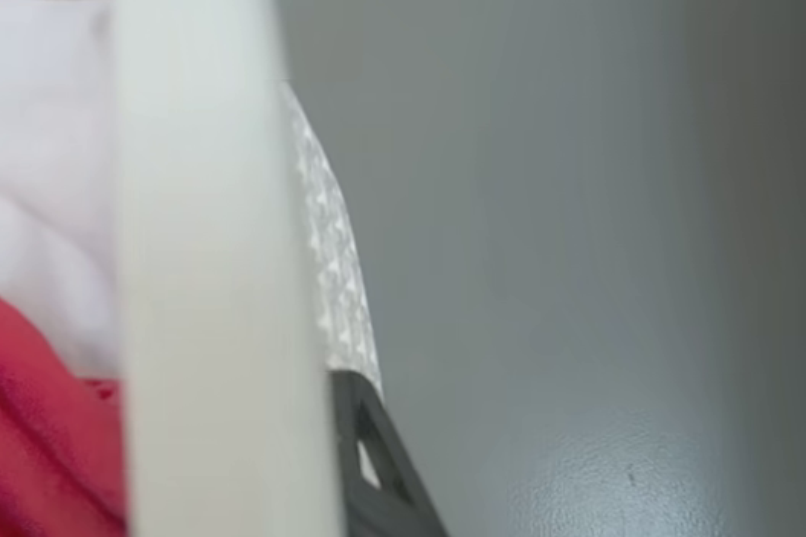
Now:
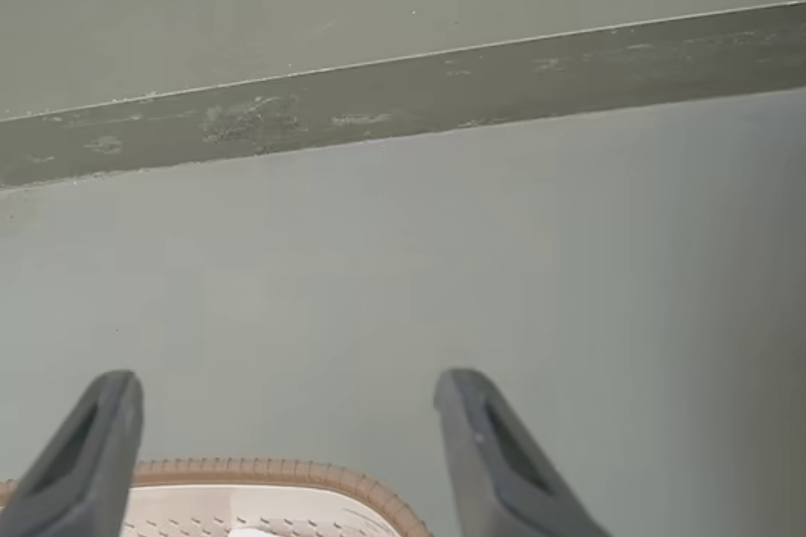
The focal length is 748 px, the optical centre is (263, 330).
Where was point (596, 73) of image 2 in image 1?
out of view
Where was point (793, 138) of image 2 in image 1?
out of view
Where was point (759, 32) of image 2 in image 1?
out of view
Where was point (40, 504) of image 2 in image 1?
on the gripper
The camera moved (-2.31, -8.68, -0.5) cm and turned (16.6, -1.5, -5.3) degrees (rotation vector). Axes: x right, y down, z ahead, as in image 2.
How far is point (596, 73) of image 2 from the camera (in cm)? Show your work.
In image 1: out of view, so can't triangulate
Depth by eye ~ 53.0 cm
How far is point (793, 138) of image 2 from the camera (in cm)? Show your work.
In image 1: out of view, so can't triangulate
Depth by eye ~ 49.6 cm
